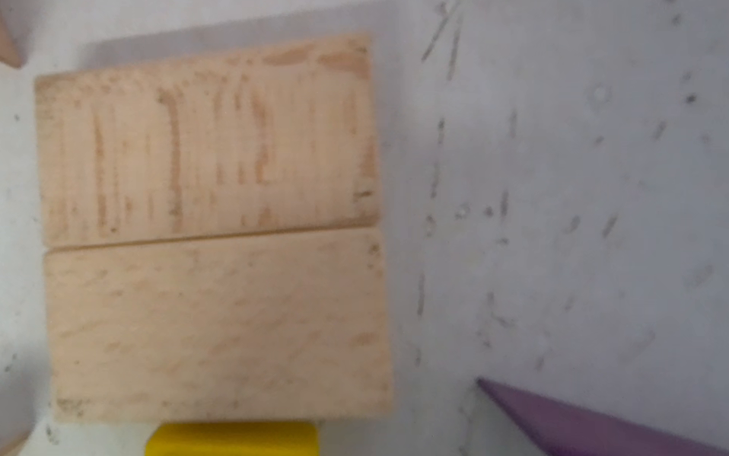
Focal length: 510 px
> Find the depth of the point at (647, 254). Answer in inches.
Roughly 4.3 in.
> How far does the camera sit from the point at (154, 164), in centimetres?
The camera is 8.6 cm from the point at (154, 164).
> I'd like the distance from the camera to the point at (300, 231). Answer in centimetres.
It's about 8.9 cm away.
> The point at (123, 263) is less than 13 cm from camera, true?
Yes
